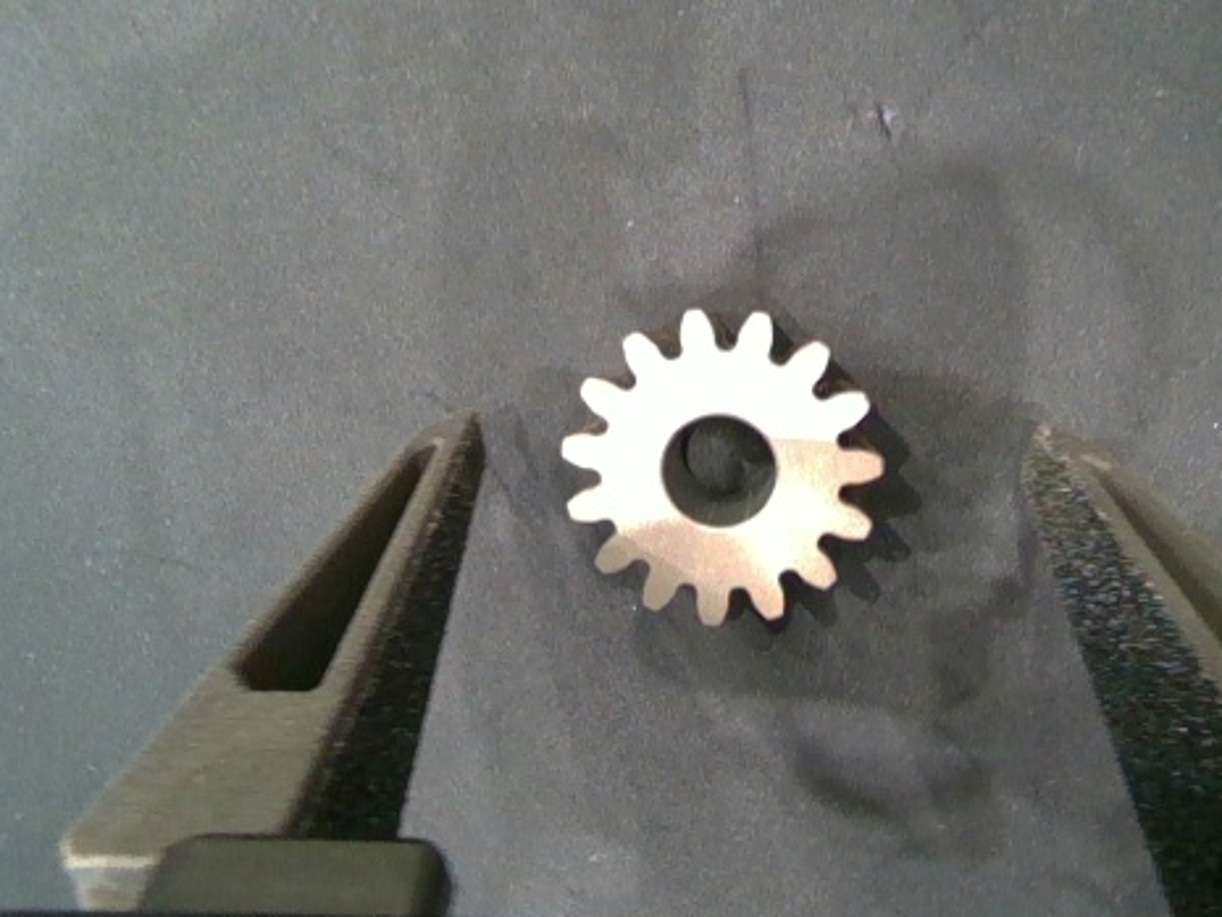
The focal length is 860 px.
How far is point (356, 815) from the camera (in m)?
0.075
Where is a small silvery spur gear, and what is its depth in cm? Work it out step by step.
Pixel: (716, 534)
Endpoints: (600, 477), (869, 451)
Apparent span = sqrt((869 - 600)**2 + (477 - 451)**2) = 270 px
Actual span ~ 3.6 cm
Distance from the camera = focal length * actual span / apparent span = 860 * 3.6 / 270 = 11.5 cm
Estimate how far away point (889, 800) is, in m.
0.144
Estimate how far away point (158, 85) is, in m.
0.134
